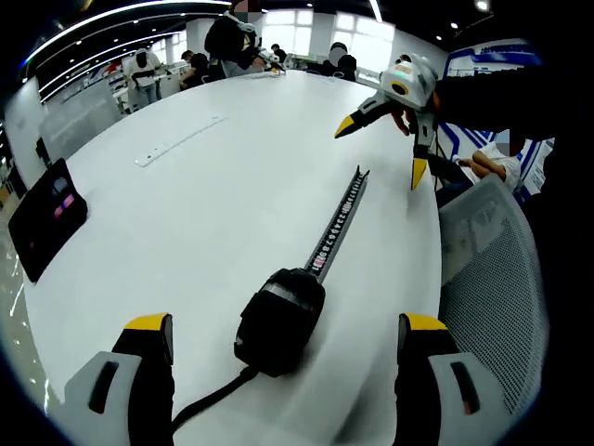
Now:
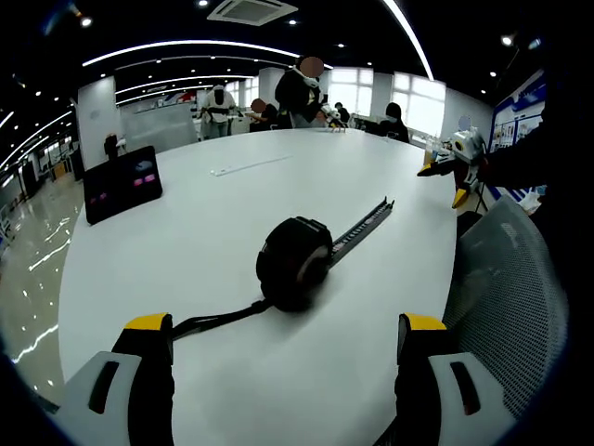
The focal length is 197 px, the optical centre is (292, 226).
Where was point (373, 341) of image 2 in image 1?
[377, 366]
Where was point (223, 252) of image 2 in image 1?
[177, 298]
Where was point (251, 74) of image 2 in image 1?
[178, 29]
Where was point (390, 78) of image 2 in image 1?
[332, 18]
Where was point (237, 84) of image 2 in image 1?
[163, 41]
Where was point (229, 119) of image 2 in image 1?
[156, 80]
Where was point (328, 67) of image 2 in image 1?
[262, 11]
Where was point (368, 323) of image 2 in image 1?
[369, 349]
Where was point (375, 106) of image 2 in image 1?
[315, 45]
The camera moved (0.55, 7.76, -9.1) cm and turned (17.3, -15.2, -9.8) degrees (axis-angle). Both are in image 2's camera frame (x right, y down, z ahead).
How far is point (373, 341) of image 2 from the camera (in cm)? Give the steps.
In image 1: (377, 366)
Lens distortion: too large to triangulate
Depth: about 16.7 cm
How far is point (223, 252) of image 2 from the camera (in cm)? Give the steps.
In image 1: (177, 298)
Lens distortion: too large to triangulate
Depth: about 27.1 cm
